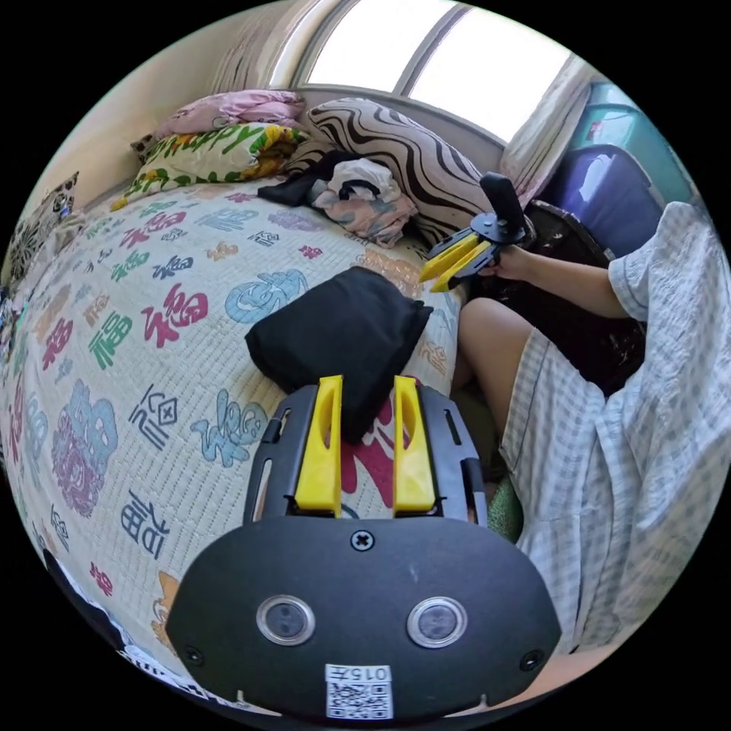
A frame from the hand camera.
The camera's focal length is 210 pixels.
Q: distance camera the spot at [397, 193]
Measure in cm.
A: 58.2 centimetres
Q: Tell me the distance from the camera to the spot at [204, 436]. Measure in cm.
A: 23.7 centimetres
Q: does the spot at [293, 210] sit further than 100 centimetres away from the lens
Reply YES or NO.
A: NO
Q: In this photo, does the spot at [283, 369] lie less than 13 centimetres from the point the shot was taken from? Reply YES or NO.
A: NO
